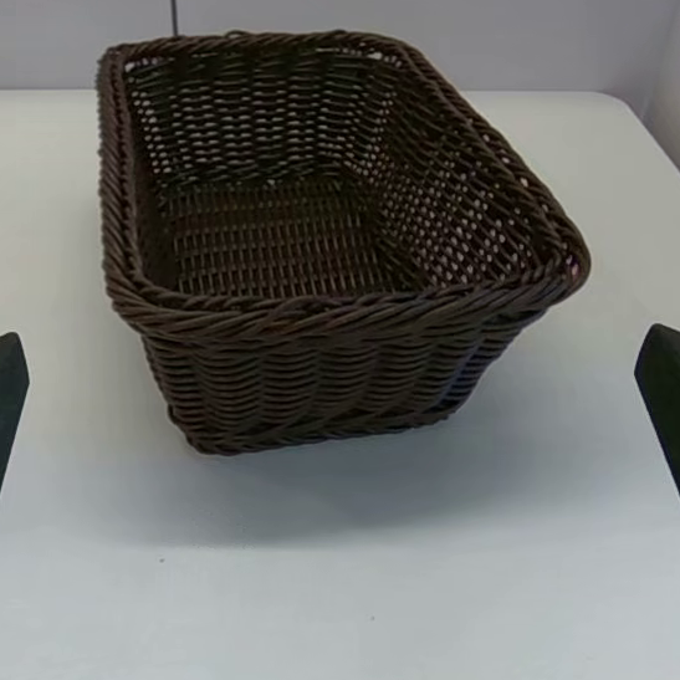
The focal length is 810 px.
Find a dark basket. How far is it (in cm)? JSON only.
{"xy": [346, 245], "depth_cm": 48.4}
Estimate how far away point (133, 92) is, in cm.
48.7
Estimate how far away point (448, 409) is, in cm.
36.4
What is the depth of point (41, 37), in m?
0.659
